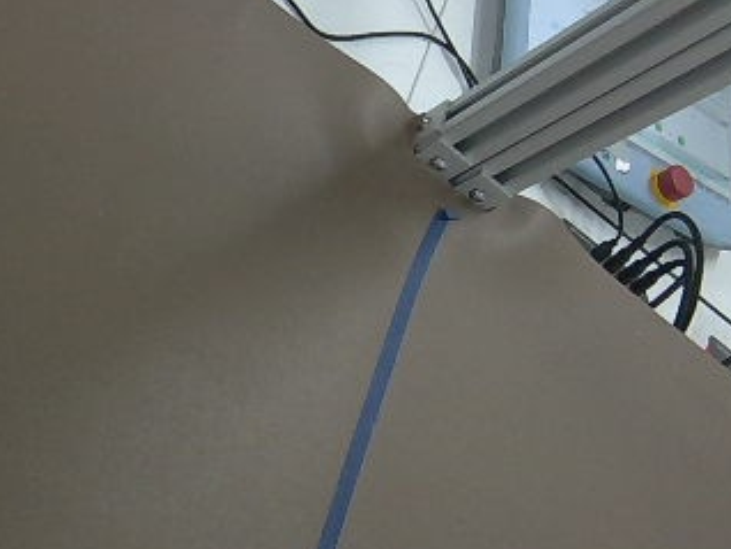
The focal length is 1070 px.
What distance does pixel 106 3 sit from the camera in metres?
0.535

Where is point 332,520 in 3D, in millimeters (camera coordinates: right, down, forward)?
(-16, 120, 520)

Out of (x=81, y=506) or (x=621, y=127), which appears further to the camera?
(x=621, y=127)

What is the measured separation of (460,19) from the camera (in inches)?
34.74

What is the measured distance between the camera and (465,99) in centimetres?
61.1

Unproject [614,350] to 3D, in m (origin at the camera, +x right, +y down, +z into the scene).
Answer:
(0.156, 0.048, 0.693)

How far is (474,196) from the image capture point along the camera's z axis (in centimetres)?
64.6

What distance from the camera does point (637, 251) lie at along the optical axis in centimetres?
82.7

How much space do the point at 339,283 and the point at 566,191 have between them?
36.0cm

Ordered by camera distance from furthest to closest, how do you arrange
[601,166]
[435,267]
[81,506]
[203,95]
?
[601,166] → [435,267] → [203,95] → [81,506]

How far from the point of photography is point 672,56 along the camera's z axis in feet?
1.747

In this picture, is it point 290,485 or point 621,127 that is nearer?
point 290,485

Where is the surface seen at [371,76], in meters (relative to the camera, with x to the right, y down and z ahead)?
(0.003, -0.117, 0.634)

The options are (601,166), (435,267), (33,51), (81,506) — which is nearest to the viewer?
(81,506)

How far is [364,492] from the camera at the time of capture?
53.7cm

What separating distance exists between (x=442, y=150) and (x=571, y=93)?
0.286ft

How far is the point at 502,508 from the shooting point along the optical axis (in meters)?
0.592

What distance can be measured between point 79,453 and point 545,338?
0.311 meters

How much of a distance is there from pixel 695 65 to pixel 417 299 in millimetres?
186

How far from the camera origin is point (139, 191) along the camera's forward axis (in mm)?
511

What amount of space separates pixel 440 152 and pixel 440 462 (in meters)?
0.179

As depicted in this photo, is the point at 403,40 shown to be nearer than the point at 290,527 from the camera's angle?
No

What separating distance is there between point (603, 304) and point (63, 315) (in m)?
0.369
